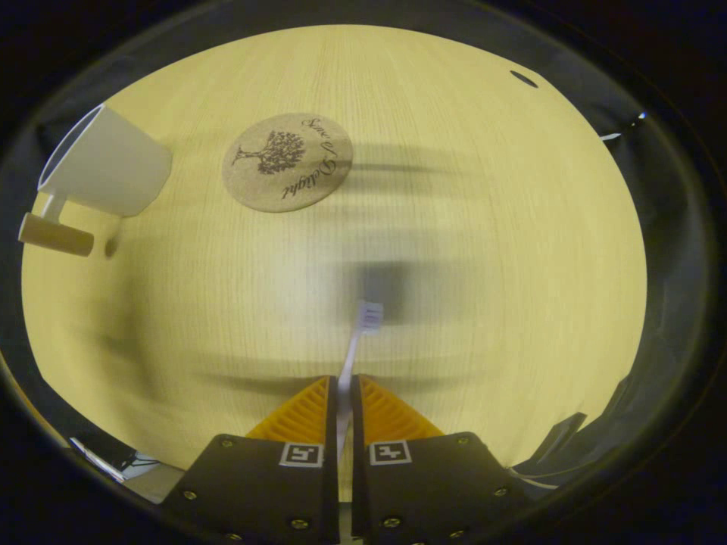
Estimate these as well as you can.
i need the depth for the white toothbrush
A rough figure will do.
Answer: 14 cm.
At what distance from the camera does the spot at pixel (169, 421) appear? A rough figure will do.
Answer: 12 cm.
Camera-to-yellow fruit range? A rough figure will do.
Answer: I'd need a view that shows the yellow fruit, and this one doesn't.
